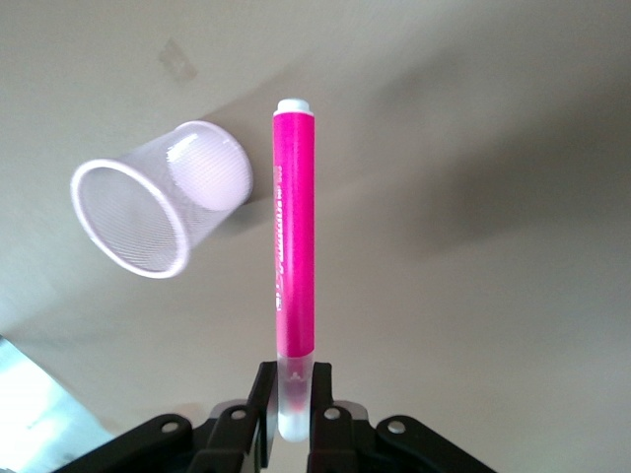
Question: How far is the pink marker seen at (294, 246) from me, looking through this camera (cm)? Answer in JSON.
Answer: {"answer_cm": 13.6}

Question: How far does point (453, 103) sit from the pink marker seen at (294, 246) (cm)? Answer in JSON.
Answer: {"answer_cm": 16.1}

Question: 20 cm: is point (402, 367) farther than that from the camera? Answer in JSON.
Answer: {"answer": true}

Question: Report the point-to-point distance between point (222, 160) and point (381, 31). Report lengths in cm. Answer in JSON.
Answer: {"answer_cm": 14.0}

